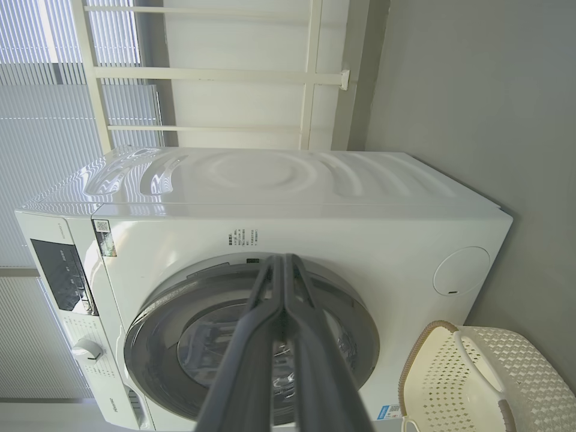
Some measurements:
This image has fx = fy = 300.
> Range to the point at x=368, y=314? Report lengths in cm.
47.1 centimetres
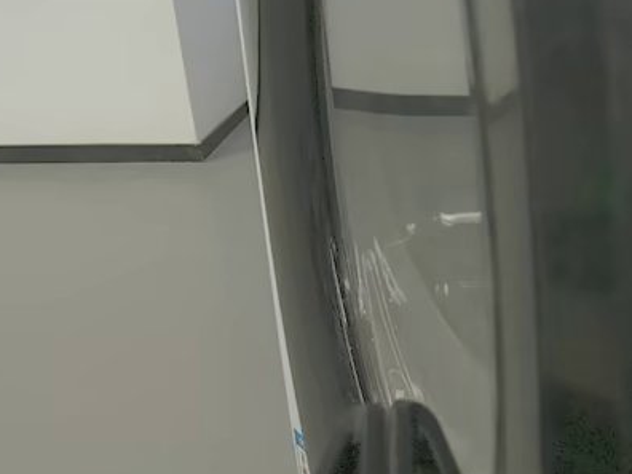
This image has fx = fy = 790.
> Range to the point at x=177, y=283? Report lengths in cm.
112.9 centimetres
